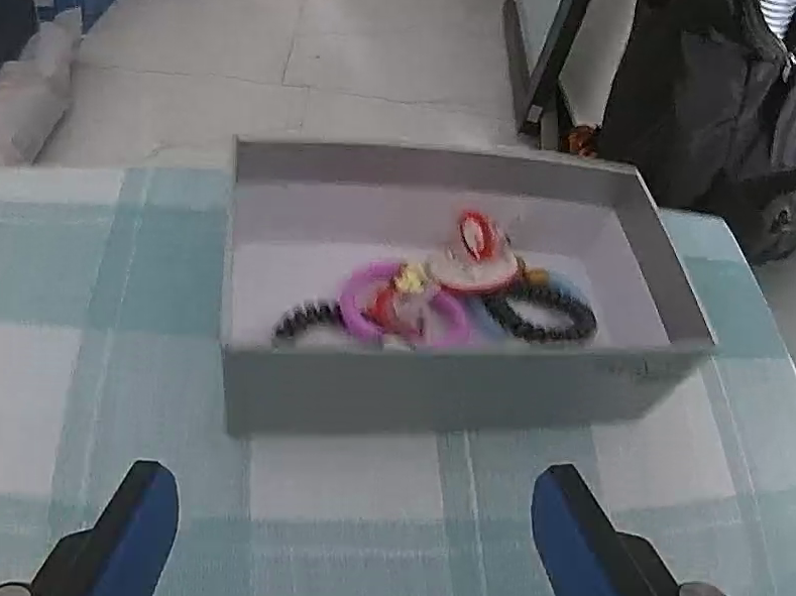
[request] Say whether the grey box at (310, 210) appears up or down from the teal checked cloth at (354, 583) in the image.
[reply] up
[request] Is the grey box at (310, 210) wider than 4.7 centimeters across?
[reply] yes
